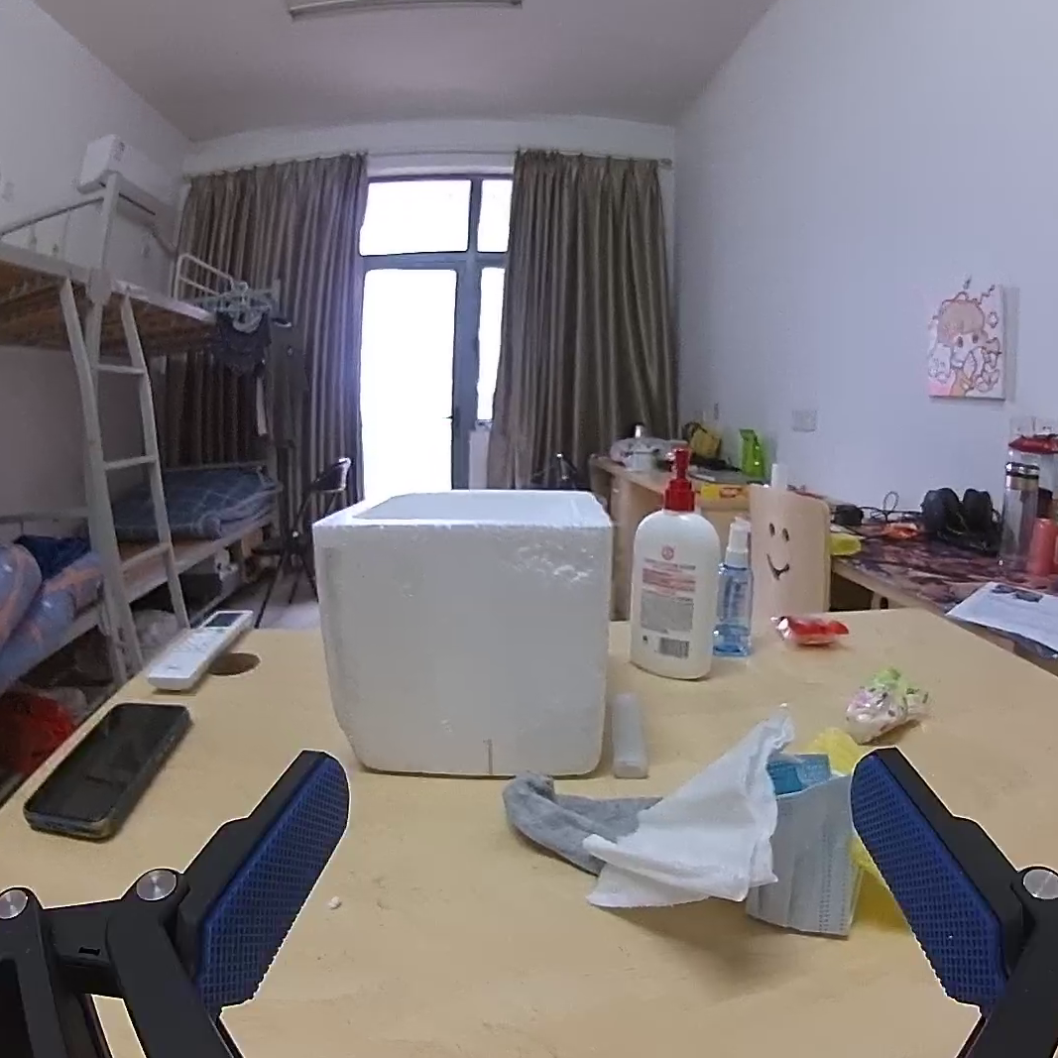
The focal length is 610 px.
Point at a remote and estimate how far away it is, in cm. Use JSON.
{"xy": [182, 662], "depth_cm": 44.5}
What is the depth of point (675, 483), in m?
0.499
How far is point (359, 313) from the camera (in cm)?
330.8
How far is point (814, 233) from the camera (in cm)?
195.3
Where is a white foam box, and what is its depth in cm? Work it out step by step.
Position in the image: (463, 608)
Edge pixels: (323, 633), (607, 633)
Apparent span = 607 − 323 = 284 px
Physical span ≈ 16.6 cm
Depth = focal length × physical span / apparent span = 610 × 16.6 / 284 = 35.7 cm
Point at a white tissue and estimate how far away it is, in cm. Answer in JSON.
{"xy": [700, 841], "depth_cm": 21.9}
